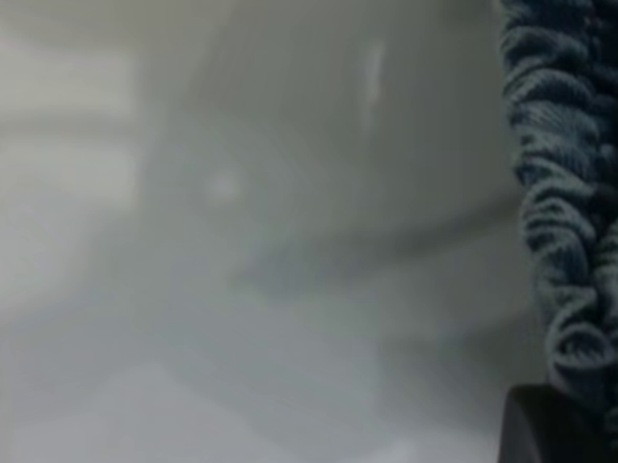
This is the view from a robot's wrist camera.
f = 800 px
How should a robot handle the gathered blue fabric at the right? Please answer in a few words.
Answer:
Pinch a fold firmly and lift.
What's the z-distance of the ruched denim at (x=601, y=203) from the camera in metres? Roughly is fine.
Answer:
0.13 m
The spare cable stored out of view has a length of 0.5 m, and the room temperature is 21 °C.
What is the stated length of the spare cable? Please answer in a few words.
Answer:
0.5 m
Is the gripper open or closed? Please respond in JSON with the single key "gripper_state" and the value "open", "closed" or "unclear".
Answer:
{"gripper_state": "unclear"}
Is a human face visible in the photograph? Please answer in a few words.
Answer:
No, there is none.
